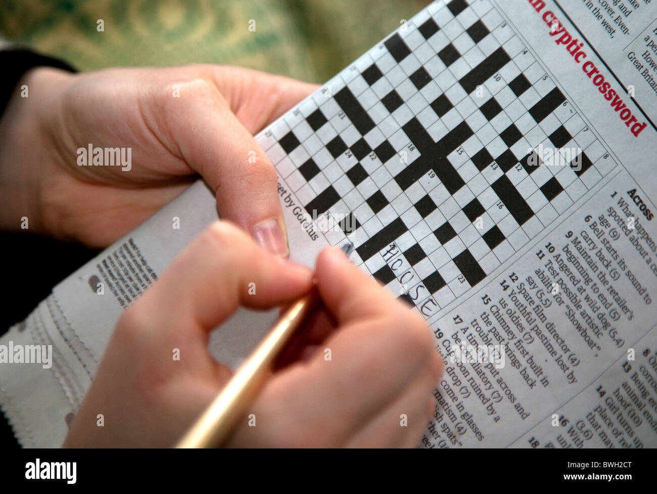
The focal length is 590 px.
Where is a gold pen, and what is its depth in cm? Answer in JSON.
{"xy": [248, 377], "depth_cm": 18.5}
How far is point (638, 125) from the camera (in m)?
0.255
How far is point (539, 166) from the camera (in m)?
0.262
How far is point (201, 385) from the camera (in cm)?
19.5
